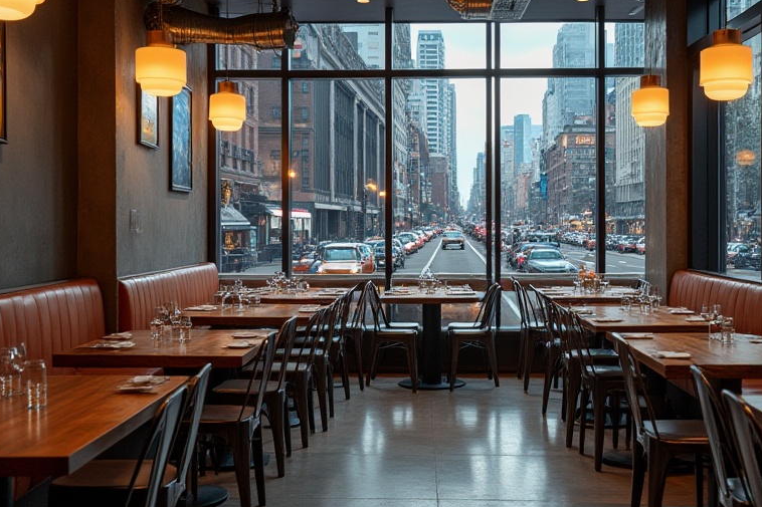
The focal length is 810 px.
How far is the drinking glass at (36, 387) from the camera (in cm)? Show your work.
Edge pixels: (35, 359), (35, 409)
True size ≈ 19.1 cm
Size in pixels = 409 - 359 = 50 px
Distance from the camera = focal length * true size / size in pixels = 810 * 19.1 / 50 = 309.4 cm
